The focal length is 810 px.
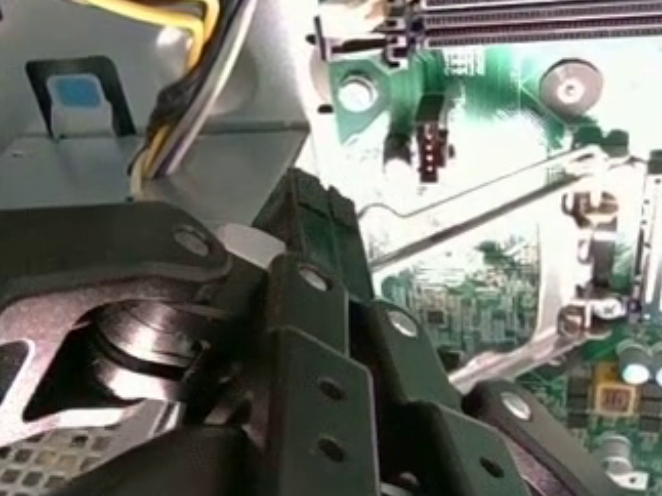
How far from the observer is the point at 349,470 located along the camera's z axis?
0.272 feet

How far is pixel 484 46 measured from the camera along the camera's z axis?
17.0 centimetres

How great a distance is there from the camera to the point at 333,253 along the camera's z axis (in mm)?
145

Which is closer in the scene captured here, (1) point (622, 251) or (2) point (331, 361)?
(2) point (331, 361)

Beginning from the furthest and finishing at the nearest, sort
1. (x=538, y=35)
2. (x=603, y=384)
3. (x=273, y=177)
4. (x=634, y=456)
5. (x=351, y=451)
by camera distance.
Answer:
(x=634, y=456), (x=603, y=384), (x=273, y=177), (x=538, y=35), (x=351, y=451)

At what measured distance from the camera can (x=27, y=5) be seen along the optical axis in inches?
7.75

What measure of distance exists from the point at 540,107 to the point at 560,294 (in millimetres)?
46

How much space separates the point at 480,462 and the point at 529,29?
9.3 cm

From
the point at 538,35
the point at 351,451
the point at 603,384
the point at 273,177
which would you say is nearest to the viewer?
the point at 351,451

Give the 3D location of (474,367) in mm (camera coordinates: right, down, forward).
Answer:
(38, 32, 220)

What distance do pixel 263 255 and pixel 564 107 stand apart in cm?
7.7

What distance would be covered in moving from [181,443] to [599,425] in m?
0.170

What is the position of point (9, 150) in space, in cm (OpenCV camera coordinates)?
(-8.9, -2.7, 21.9)

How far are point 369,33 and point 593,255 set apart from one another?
0.074 metres

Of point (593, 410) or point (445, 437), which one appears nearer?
point (445, 437)

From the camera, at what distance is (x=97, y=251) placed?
10.0 centimetres

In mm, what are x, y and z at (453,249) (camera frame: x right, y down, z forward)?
(30, 1, 202)

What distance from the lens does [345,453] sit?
0.085 metres

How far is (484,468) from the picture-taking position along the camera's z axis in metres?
0.098

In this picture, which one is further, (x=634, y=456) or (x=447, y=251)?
(x=634, y=456)

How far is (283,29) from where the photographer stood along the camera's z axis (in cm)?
18.7

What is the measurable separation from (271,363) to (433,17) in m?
0.092

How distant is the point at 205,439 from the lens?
0.286ft
